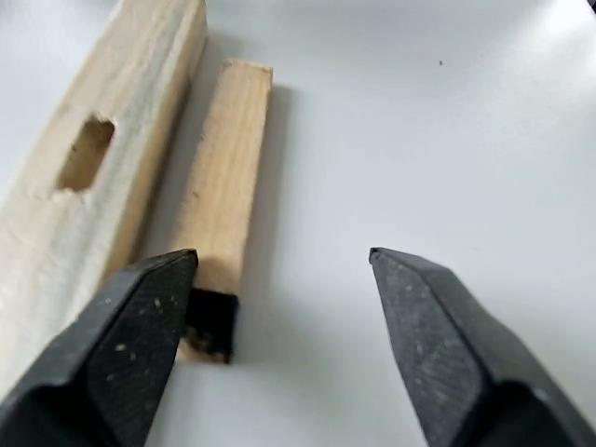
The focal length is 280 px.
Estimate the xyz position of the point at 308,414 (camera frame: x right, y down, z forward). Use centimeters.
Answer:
(0.4, 5.5, 8.8)

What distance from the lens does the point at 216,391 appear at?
0.089 metres

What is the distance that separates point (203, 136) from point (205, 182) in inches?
0.94

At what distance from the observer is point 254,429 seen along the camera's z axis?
8.5 centimetres

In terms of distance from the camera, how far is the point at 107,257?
87 millimetres

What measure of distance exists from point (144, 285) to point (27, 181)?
6.9 cm

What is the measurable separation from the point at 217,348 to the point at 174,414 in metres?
0.022

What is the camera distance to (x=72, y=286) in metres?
0.083

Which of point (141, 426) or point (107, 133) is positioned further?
point (107, 133)

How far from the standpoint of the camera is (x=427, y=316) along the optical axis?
65 millimetres

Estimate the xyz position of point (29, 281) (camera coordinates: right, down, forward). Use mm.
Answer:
(-77, 12, 82)

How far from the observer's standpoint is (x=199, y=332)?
0.091 m

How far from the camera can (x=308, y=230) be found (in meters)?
0.121

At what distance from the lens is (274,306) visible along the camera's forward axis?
10.4 cm

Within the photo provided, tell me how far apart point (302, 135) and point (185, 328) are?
10.4cm

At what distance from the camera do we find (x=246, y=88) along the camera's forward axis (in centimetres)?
13.8

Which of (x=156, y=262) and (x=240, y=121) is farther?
(x=240, y=121)

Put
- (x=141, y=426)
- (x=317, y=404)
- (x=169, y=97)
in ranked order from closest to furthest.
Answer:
(x=141, y=426)
(x=317, y=404)
(x=169, y=97)

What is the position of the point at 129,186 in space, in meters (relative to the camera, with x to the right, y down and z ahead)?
(-0.057, -0.018, 0.098)

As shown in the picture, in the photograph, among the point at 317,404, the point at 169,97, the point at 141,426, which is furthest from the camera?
the point at 169,97

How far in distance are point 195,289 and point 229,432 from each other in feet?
0.145
